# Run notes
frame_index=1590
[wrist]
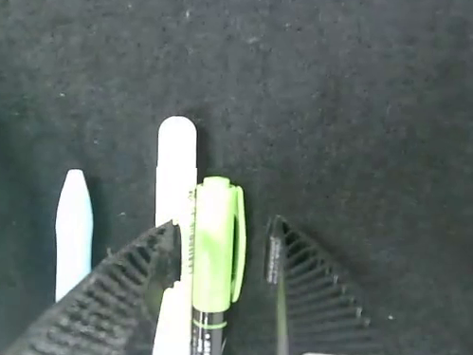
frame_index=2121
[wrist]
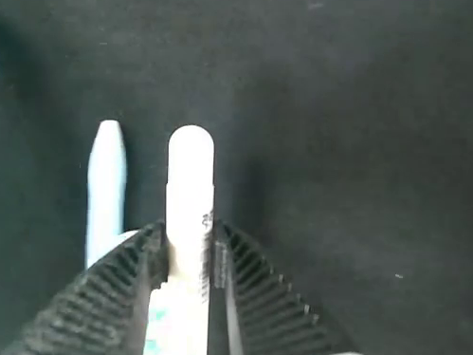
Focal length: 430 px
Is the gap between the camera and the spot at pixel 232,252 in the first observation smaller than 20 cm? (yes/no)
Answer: yes
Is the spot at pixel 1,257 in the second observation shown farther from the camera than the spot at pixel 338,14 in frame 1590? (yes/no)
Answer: yes
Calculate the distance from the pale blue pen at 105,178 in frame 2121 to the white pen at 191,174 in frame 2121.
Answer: approx. 3.8 cm
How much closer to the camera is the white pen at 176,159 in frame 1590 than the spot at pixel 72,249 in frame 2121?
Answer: 2.3 cm
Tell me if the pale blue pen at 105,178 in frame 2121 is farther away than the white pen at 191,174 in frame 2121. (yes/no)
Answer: yes
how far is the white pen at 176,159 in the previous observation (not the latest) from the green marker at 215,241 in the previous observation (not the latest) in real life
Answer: approx. 2.8 cm
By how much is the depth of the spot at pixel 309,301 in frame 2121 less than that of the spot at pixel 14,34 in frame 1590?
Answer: 3.4 cm
